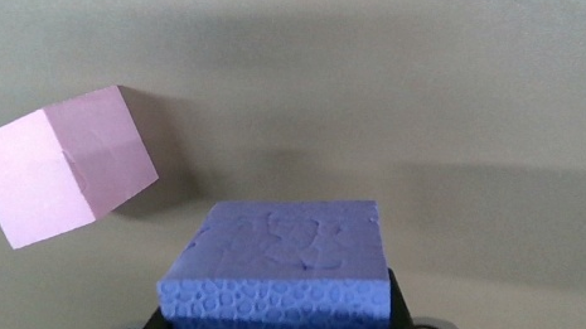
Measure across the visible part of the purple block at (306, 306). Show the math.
True span ≈ 5.8 cm
Edges: (162, 308), (388, 305)
Span in the image = √((388 − 162)² + (308 − 305)²) = 226 px
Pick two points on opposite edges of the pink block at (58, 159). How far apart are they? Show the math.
True span ≈ 6.1 cm
Edges: (37, 111), (87, 223)
Span in the image = √((87 − 37)² + (223 − 111)²) = 123 px
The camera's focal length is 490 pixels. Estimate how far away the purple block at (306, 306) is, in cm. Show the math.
Distance = focal length × true span ÷ span in the image = 490 × 5.8 ÷ 226 = 12.6 cm
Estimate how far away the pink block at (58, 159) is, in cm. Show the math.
Distance = focal length × true span ÷ span in the image = 490 × 6.1 ÷ 123 = 24.3 cm
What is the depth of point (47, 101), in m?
0.307
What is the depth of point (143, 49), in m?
0.281
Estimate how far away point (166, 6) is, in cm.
27.1
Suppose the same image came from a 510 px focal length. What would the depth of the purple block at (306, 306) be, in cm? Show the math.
Distance = focal length × true span ÷ span in the image = 510 × 5.8 ÷ 226 = 13.1 cm
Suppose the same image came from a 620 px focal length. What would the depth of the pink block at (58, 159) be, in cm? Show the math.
Distance = focal length × true span ÷ span in the image = 620 × 6.1 ÷ 123 = 30.7 cm
